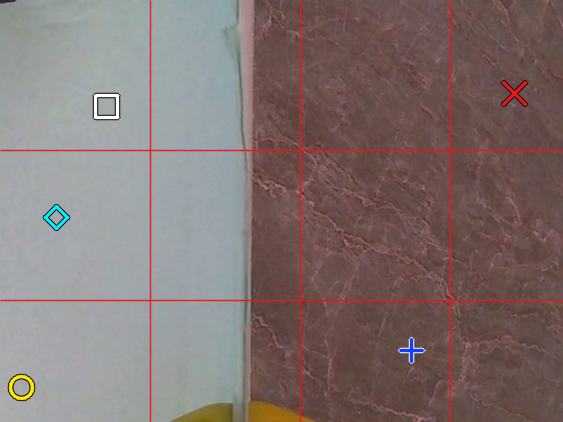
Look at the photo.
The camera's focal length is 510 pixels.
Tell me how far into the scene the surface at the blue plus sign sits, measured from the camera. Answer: 222 mm
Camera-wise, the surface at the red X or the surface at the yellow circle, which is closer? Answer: the surface at the yellow circle
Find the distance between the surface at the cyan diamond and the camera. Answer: 140 mm
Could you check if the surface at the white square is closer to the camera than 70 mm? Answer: nope
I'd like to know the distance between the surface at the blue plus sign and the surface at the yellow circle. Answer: 157 mm
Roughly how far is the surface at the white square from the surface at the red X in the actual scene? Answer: 214 mm
